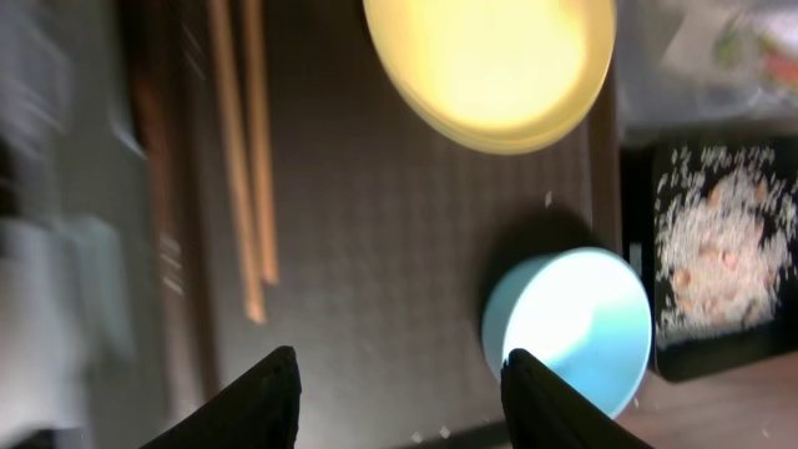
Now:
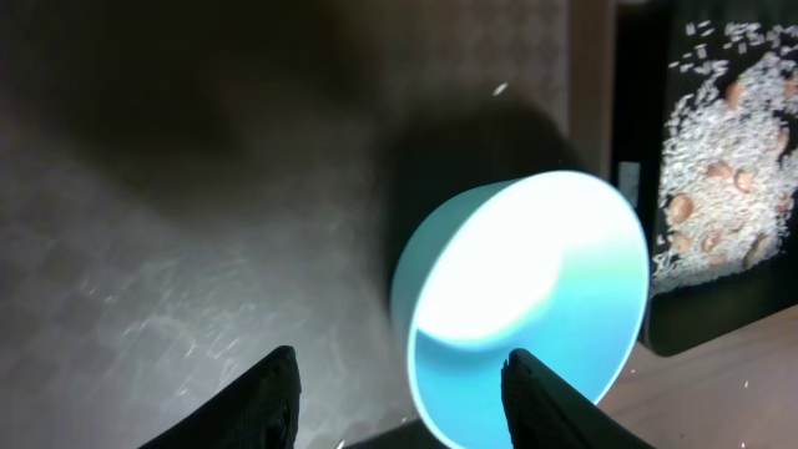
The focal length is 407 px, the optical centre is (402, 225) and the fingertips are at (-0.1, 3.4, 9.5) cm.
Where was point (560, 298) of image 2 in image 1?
[593, 338]
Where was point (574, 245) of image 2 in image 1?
[601, 300]
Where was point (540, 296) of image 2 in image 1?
[581, 335]
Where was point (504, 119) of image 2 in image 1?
[551, 218]
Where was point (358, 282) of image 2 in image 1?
[461, 318]
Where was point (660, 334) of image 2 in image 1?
[670, 371]
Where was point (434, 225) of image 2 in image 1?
[508, 281]
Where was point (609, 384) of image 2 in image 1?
[625, 400]
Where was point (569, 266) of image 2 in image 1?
[598, 315]
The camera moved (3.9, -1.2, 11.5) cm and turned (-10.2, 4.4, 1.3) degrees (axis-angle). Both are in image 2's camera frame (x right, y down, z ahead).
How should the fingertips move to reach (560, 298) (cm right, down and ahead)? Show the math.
In image 1: (593, 338)
Lens distortion: small
Without the rotation = (593, 338) rotated by (10.2, -4.4, -1.3) degrees = (552, 257)
Parallax in y = 257 - 298 = -41 px
Pixels from centre = 257 - 225 = 32 px
Depth = (focal length · move down - pixels from centre · move ahead) / parallax = (407 · (-1.2) - 32 · 11.5) / (-41) = (-488.4 - 368) / (-41) = -856.4 / (-41) = 20.9 cm
Right of the camera = (x - centre x) · depth / focal length = (560 - 402) · 20.9 / 407 = 8.1 cm
Down from the camera = (y - centre y) · depth / focal length = (298 - 225) · 20.9 / 407 = 3.7 cm
From the fingertips = (right, down, depth) - fingertips = (8.1, 3.7, 20.9) - (-0.1, 3.4, 9.5) = (8.2, 0.3, 11.4) cm
Between the fingers? no
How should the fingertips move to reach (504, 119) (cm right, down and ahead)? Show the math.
In image 1: (551, 218)
Lens distortion: small
Without the rotation = (551, 218) rotated by (10.2, -4.4, -1.3) degrees = (518, 143)
Parallax in y = 143 - 119 = 24 px
Pixels from centre = 143 - 225 = -82 px
Depth = (focal length · move down - pixels from centre · move ahead) / parallax = (407 · (-1.2) - (-82) · 11.5) / 24 = (-488.4 - (-943)) / 24 = 454.6 / 24 = 18.9 cm
Right of the camera = (x - centre x) · depth / focal length = (504 - 402) · 18.9 / 407 = 4.7 cm
Down from the camera = (y - centre y) · depth / focal length = (119 - 225) · 18.9 / 407 = -4.9 cm
From the fingertips = (right, down, depth) - fingertips = (4.7, -4.9, 18.9) - (-0.1, 3.4, 9.5) = (4.8, -8.3, 9.4) cm
Between the fingers? no
